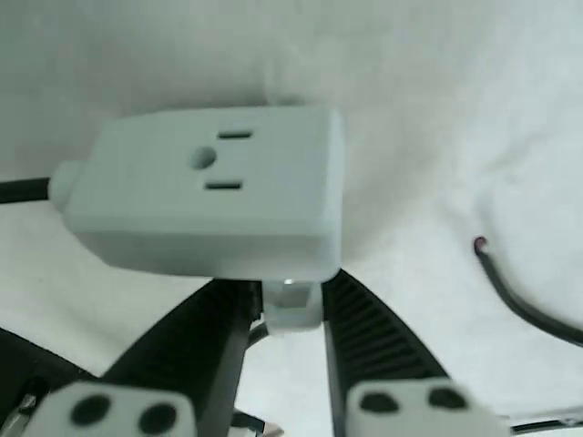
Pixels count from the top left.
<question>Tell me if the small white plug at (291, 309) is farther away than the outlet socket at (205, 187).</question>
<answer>Yep.</answer>
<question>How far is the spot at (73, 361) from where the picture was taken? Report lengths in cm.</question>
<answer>23.4 cm.</answer>
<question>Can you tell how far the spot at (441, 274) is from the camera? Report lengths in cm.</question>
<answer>Close to 12.8 cm.</answer>
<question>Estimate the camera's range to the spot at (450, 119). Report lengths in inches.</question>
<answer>Approximately 3.5 in.</answer>
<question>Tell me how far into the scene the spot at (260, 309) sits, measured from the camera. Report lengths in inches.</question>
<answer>I'd estimate 4.9 in.</answer>
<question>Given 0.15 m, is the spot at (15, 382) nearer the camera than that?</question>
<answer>Nope.</answer>
